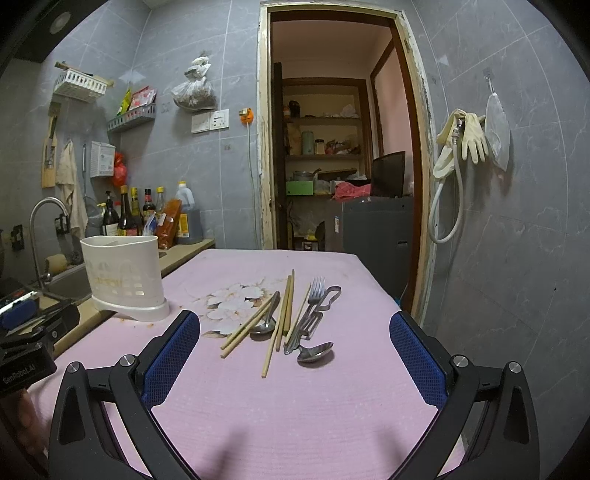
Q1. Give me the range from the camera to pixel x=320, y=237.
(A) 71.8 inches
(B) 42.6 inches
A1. A

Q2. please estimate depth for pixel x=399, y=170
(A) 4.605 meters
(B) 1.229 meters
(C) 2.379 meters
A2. B

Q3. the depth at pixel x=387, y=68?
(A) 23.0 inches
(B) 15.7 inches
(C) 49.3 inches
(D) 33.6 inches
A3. C

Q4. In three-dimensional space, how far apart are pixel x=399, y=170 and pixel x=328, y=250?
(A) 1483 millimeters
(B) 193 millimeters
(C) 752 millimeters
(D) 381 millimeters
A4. C

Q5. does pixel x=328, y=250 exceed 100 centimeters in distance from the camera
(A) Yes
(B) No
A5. A

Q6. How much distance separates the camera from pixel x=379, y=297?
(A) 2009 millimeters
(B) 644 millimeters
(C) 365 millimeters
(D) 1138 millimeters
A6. C

